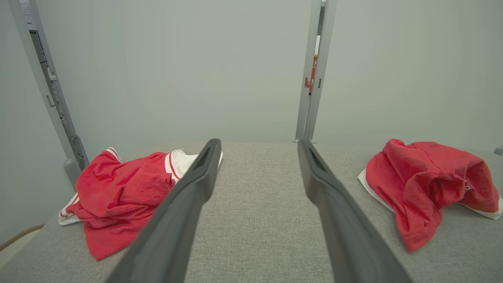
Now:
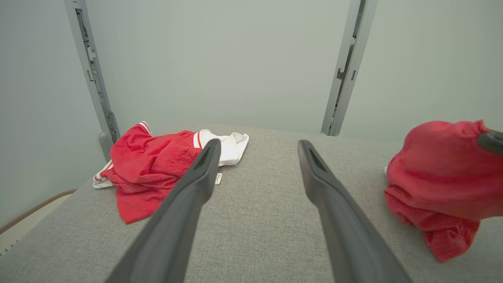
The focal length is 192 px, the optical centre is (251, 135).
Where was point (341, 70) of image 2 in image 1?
[308, 79]
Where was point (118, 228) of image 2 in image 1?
[89, 266]
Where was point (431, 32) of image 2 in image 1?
[384, 40]
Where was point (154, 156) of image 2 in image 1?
[122, 186]
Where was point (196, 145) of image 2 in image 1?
[168, 168]
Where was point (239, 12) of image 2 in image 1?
[205, 28]
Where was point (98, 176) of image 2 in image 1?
[64, 212]
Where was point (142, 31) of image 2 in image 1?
[105, 51]
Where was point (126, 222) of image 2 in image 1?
[97, 259]
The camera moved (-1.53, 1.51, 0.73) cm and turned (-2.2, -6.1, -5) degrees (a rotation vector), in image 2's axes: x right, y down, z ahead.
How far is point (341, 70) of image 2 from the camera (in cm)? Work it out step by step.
Match in image 1: (308, 79)
Lens distortion: small
Corrected for the turn = (308, 79) rotated by (2.2, 6.1, 5) degrees = (337, 75)
Parallax in y = 75 - 70 = 5 px, too small to triangulate
Depth ≈ 68.1 cm
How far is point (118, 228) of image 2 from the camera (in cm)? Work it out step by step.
Match in image 1: (89, 266)
Lens distortion: too large to triangulate
Depth ≈ 23.4 cm
